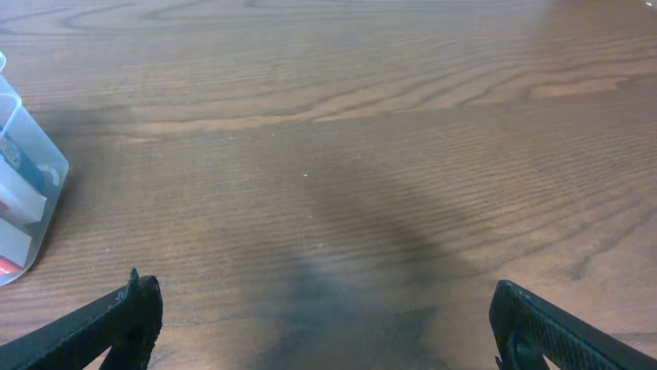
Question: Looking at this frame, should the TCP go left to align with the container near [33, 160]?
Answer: yes

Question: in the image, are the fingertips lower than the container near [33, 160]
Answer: yes

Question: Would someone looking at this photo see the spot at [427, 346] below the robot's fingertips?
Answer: yes

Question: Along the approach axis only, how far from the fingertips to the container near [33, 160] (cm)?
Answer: 14.9 cm

